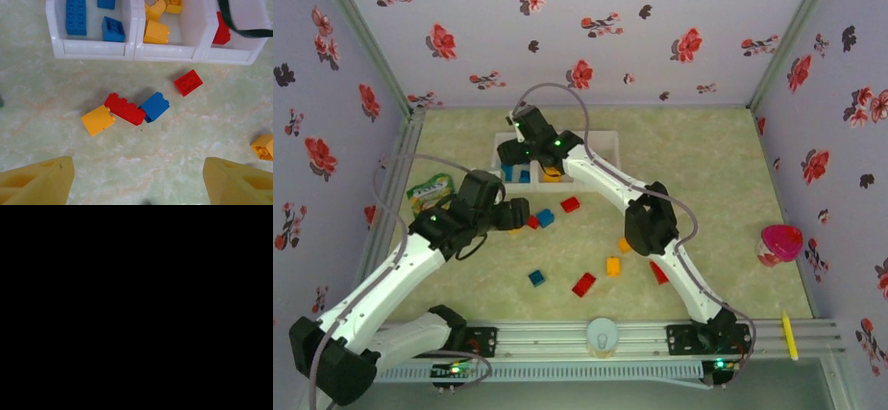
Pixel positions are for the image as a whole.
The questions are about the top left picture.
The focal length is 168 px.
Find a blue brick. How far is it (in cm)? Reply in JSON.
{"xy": [154, 106], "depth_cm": 26.4}
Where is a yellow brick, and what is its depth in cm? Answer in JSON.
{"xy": [98, 120], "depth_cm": 24.1}
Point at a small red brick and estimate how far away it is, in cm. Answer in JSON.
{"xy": [187, 82], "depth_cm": 30.0}
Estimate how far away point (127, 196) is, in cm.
25.6
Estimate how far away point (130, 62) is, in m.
0.30
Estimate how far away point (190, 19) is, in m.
0.31
